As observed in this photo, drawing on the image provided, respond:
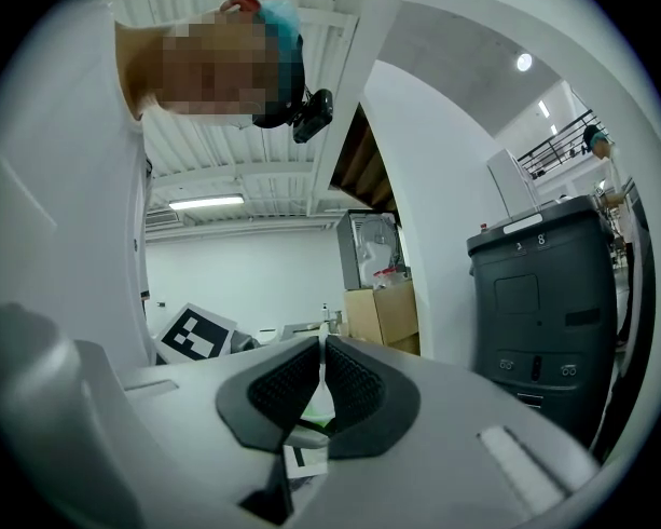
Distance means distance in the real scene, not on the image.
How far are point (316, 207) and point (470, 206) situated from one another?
2360mm

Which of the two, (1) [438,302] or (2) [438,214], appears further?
(2) [438,214]

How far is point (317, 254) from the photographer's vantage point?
3431 millimetres

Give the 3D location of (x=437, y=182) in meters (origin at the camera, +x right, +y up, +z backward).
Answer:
(0.643, 0.483, -0.818)

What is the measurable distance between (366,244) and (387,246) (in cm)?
23.6

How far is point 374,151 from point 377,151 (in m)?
0.065

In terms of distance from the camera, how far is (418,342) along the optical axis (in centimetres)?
74.7

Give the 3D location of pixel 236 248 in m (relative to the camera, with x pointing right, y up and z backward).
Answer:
(-1.960, 0.319, -3.114)

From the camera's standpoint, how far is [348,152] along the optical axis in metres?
1.747

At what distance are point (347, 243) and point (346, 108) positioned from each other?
51.00 inches

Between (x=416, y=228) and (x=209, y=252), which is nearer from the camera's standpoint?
(x=416, y=228)

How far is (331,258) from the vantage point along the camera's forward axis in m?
3.469

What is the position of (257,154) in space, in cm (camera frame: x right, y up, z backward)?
(-91.2, 136.6, -169.2)

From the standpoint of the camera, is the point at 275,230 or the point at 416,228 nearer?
the point at 416,228

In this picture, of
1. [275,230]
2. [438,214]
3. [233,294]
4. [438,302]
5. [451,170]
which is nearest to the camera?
[438,302]

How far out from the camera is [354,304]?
1.024 m

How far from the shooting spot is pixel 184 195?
6.616 ft

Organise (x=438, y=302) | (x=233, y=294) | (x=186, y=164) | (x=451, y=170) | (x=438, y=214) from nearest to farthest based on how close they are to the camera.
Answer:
(x=438, y=302), (x=438, y=214), (x=451, y=170), (x=186, y=164), (x=233, y=294)

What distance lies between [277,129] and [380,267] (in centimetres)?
181.6

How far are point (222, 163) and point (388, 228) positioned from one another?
2.242m

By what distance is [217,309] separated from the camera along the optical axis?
281.6 cm

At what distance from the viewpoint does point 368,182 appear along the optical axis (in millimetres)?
2094

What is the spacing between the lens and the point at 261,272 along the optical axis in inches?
123.53
